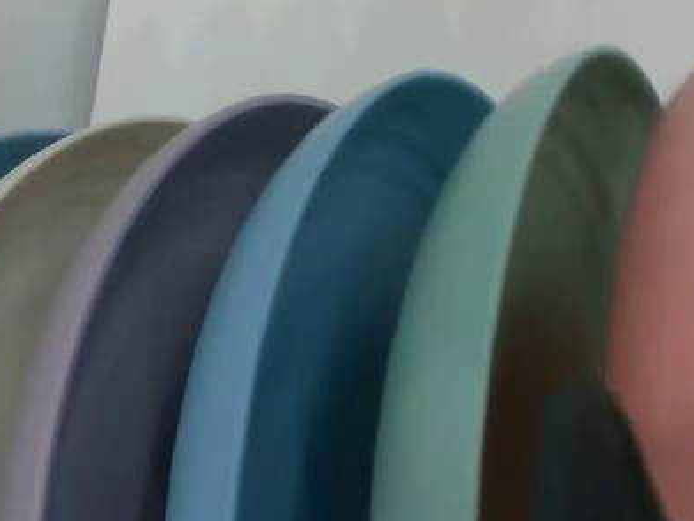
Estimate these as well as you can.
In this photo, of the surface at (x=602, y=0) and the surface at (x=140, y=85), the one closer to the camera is the surface at (x=602, y=0).
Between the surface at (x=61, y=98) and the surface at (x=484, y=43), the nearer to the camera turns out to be the surface at (x=484, y=43).
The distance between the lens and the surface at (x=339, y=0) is 41.8 cm.
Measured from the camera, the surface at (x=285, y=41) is 42.5 cm away.
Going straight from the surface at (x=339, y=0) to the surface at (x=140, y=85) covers 9.4 cm.
